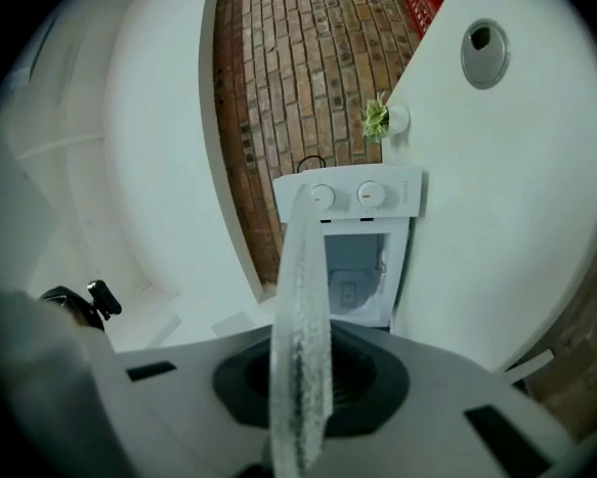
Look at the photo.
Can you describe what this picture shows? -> A wide-angle wrist-camera view shows a white appliance with two round knobs and an open compartment, next to a small potted plant on a white surface, with a brick-patterned area behind and part of the gripper in the foreground.
Not the pixel distance, the real one: how far is pixel [383, 182] from the plant at pixel [376, 117] (mm)? Digits only. -> 155
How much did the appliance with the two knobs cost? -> The photo can't show what it cost.
At what distance from the camera does the plant at pixel [376, 117] appear (mm)? Digits only. -> 230
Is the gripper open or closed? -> The gripper looks closed, with no visible gap between its fingers.
How far away from the viewer does pixel [346, 283] sit (mm)? Digits only. -> 581
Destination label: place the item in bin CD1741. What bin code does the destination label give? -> CD1741
Is pixel [430, 207] or pixel [237, 259] the nearer one? -> pixel [430, 207]
